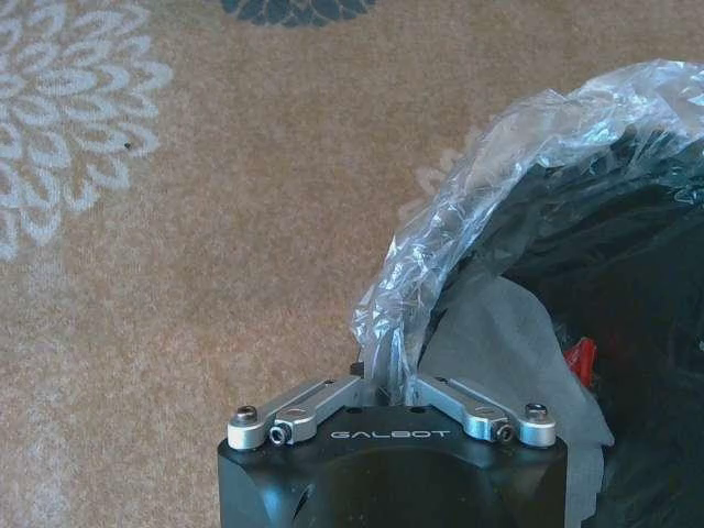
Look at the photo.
Q1. Report the depth value at the spot at (318, 369). Reply in plain English.
A1. That's 47.2 centimetres.

Q2. Pick the farther one: the spot at (254, 308) or the spot at (440, 149). Reply in plain English.
A2. The spot at (440, 149) is further away.

Q3. Estimate how far from the lens the spot at (350, 270) is. Reply in plain English.
A3. Approximately 50.7 centimetres.

Q4. Depth-wise, which is further back, the spot at (373, 133) or the spot at (641, 19)? Reply in plain English.
A4. Farther: the spot at (641, 19)

Q5. Work out how far the spot at (619, 57) is from the camera's viewpoint. Reply in plain English.
A5. The depth is 64.8 centimetres.

